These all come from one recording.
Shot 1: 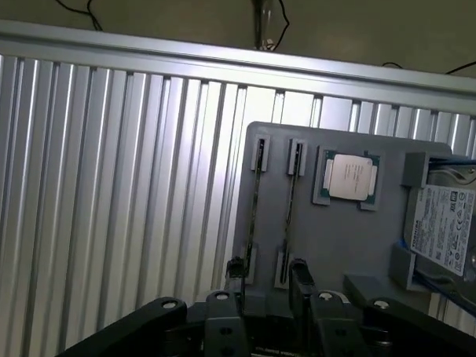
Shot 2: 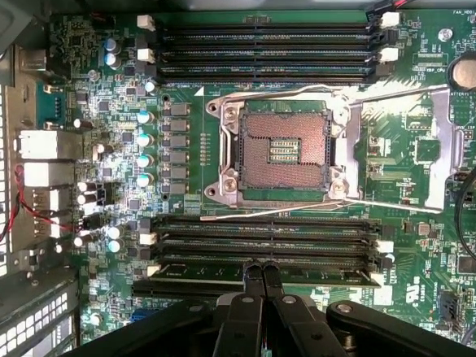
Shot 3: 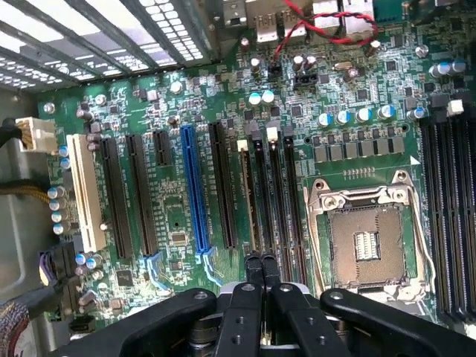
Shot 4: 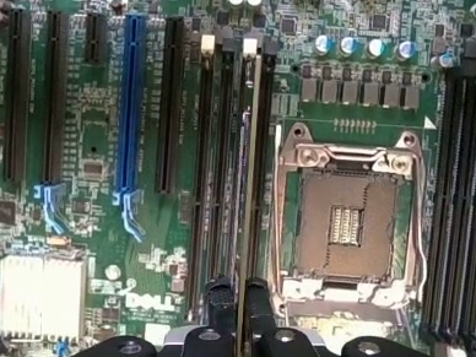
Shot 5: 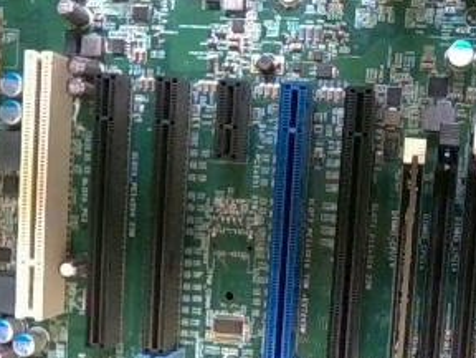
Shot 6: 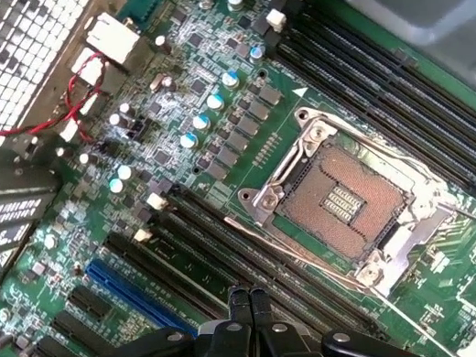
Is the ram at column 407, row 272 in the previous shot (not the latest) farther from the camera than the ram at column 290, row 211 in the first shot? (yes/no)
no

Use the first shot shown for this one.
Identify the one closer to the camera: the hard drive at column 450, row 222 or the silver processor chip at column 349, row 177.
the hard drive

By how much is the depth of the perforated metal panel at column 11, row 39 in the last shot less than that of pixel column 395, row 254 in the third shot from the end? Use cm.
11.5 centimetres

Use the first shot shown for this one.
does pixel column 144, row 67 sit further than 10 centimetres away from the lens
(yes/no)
yes

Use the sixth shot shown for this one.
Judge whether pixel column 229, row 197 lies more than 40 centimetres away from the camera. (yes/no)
no

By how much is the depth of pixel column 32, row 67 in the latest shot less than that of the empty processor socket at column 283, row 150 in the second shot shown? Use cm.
4.5 centimetres

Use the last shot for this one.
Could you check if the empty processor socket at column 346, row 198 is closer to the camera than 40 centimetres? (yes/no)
yes

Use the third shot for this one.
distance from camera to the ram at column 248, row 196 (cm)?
20.7 centimetres

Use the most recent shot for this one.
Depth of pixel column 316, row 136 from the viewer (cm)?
20.3 centimetres

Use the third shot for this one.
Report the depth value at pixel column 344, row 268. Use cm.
20.8 centimetres

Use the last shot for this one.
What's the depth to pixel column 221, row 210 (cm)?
21.1 centimetres

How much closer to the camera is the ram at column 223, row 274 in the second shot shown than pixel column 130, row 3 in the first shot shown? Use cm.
97.8 centimetres

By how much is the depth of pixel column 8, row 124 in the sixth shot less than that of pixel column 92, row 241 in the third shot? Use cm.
3.8 centimetres

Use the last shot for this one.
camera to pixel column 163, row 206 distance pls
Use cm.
19.7 centimetres

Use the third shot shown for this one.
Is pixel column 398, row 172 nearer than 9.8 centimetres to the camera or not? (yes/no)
no

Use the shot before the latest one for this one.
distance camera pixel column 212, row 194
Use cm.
22.2 centimetres

